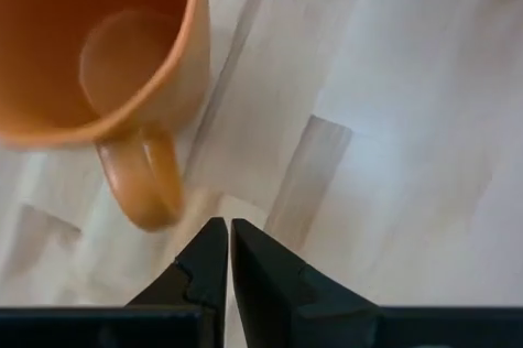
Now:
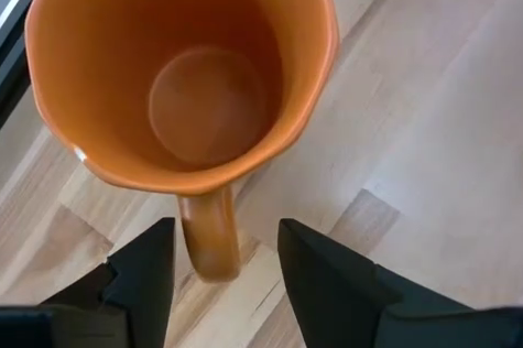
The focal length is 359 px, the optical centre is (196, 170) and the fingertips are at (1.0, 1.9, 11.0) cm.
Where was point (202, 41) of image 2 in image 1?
[109, 10]
